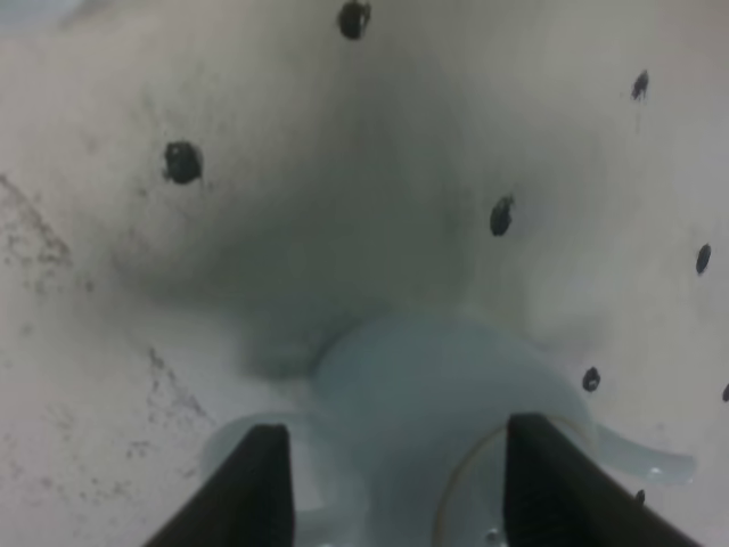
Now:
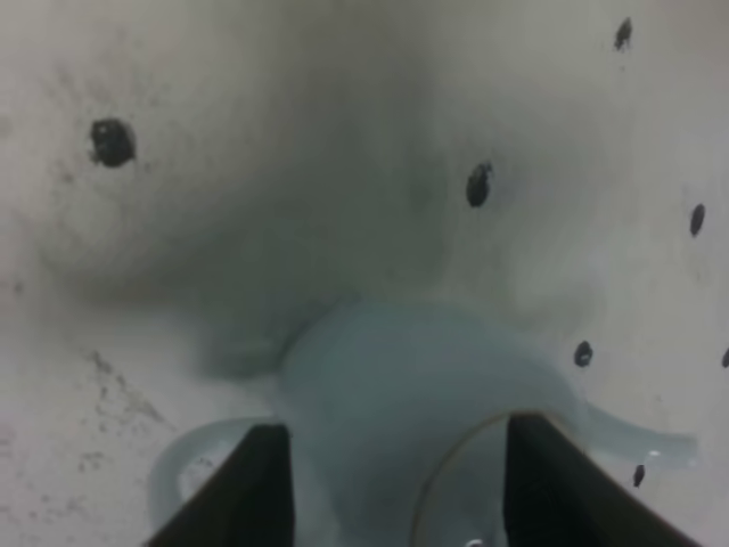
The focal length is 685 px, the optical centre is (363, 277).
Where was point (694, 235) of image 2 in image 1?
[699, 273]
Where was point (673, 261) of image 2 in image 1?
[679, 297]
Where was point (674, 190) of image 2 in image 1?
[682, 231]
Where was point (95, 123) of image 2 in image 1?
[169, 145]
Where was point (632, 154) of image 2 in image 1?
[644, 195]
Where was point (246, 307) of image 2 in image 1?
[286, 315]
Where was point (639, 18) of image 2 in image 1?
[656, 71]
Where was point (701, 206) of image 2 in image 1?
[707, 247]
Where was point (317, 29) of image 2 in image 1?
[366, 69]
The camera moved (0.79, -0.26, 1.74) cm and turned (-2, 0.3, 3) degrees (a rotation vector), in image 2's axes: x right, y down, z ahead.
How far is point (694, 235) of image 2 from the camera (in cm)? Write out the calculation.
Same point in image 1: (699, 273)
Lens distortion: small
With the camera's turn undone = (699, 273) rotated by (2, -0.3, -3) degrees = (694, 232)
Shift in y = 232 - 235 = -3 px, too small to triangulate
Estimated depth ≈ 27.3 cm
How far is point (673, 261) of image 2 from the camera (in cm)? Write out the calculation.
Same point in image 1: (679, 297)
Lens distortion: small
With the camera's turn undone = (679, 297) rotated by (2, -0.3, -3) degrees = (675, 257)
Shift in y = 257 - 261 = -4 px, too small to triangulate
Estimated depth ≈ 27.0 cm
